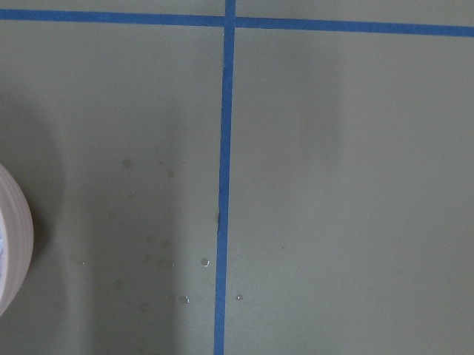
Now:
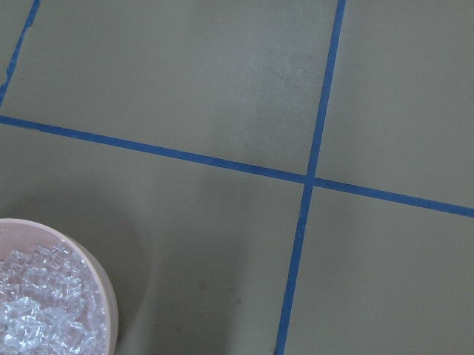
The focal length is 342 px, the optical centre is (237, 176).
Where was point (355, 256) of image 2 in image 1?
[293, 101]
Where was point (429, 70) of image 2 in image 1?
out of view
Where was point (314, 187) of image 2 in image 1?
[236, 29]
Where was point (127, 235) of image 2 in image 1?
[27, 124]
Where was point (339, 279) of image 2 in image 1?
[277, 129]
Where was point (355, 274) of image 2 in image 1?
[295, 121]
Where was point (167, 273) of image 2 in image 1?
[84, 157]
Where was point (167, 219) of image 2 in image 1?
[69, 97]
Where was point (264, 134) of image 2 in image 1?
out of view
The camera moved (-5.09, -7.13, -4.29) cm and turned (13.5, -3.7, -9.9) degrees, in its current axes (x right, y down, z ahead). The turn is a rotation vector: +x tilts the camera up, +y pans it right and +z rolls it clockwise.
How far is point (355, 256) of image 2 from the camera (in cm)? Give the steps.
Same point in image 1: (293, 101)
Lens distortion: small
Without the rotation = (293, 101) rotated by (-13.5, 3.7, 9.9) degrees = (320, 194)
Shift in y = 194 - 256 = -62 px
Pixels from centre = 194 - 176 = 18 px
Depth = (focal length × move down - pixels from centre × move ahead) / shift = (342 × (-7.13) - 18 × (-4.29)) / (-62) = (-2438.46 - (-77.22)) / (-62) = -2361.24 / (-62) = 38.1 cm
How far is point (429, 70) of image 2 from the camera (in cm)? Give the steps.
Same point in image 1: out of view, so can't triangulate
Depth by eye ≈ 42.8 cm
